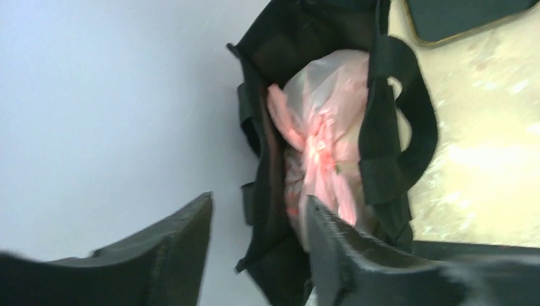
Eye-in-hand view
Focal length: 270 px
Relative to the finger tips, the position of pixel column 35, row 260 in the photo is lower.
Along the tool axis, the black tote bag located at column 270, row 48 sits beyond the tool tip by 238 millimeters.
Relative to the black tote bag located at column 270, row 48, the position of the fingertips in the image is lower.
